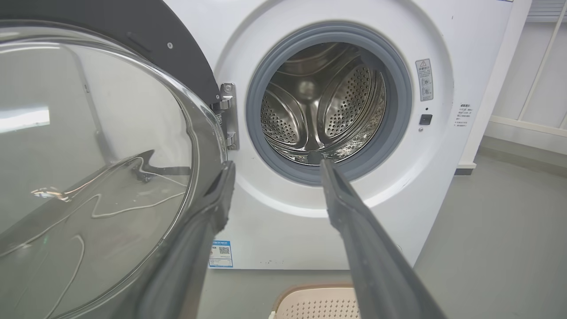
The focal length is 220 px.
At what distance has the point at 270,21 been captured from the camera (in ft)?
1.24

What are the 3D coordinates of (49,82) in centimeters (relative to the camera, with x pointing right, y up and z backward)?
(-20.2, 6.3, -17.9)

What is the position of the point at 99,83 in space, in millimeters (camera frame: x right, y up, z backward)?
(-178, 69, -207)

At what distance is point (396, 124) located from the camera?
0.46 metres

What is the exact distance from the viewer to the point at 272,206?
53.0 centimetres

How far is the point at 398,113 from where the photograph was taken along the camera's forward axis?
0.45 metres

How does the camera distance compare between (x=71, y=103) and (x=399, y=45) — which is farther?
(x=399, y=45)

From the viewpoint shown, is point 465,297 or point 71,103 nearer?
point 71,103

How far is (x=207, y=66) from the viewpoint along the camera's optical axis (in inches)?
13.37

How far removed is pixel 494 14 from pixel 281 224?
59.9cm

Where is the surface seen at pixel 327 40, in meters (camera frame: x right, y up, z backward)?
(0.084, 0.207, -0.391)

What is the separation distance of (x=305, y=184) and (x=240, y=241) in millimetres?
240

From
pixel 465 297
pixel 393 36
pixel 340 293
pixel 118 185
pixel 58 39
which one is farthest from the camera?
pixel 465 297

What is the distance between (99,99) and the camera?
212mm

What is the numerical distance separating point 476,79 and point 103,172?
0.61m

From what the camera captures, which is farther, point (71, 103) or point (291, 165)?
point (291, 165)

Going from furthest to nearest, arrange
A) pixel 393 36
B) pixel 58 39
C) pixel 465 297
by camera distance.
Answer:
pixel 465 297
pixel 393 36
pixel 58 39

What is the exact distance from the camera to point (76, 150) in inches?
8.24

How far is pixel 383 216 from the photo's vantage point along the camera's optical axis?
0.54 metres

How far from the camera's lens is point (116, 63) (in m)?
0.21

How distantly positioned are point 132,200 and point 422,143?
0.55 meters

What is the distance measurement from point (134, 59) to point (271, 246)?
523 millimetres

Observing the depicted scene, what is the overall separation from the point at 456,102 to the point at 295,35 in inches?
13.36
